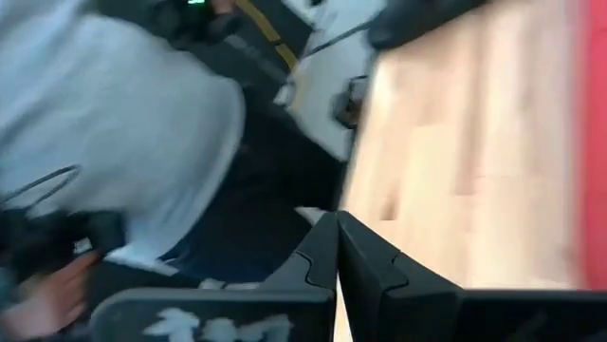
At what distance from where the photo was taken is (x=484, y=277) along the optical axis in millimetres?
261

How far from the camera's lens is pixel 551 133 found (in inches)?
10.34

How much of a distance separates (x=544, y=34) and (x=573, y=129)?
0.353 feet

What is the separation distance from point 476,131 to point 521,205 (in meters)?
0.09

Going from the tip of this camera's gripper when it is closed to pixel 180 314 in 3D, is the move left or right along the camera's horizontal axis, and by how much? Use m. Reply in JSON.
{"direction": "left", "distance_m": 0.025}

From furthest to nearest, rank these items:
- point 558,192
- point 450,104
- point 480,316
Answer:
point 450,104, point 558,192, point 480,316

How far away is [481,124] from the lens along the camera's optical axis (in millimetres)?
308

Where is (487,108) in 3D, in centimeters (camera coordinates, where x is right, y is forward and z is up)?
(18.6, 30.8, 6.5)

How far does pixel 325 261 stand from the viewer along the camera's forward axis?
6.8 centimetres

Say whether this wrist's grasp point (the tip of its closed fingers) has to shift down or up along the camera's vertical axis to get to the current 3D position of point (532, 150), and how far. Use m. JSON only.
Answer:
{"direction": "up", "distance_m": 0.038}

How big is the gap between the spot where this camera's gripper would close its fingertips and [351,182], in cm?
30.0

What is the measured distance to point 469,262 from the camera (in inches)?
10.76

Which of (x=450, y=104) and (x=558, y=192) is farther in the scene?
(x=450, y=104)

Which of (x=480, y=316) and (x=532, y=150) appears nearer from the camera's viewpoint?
(x=480, y=316)

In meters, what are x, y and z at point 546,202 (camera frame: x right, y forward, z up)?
(0.198, 0.248, -0.025)

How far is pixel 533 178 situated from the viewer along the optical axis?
26.1 cm

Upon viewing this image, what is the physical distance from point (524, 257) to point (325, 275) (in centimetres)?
25.7

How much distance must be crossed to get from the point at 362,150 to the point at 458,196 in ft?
0.47

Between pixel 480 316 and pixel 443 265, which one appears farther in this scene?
pixel 443 265

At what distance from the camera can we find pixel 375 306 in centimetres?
6.3

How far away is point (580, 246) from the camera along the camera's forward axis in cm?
22.5

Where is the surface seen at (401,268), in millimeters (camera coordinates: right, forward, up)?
(20, 65, -20)

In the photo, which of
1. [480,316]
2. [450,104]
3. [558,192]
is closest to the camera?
[480,316]

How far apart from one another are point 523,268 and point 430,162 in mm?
131

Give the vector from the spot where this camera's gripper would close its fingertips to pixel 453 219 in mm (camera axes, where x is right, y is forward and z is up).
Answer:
(134, 186, -27)

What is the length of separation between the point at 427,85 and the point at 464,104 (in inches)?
2.26

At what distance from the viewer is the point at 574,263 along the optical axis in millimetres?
224
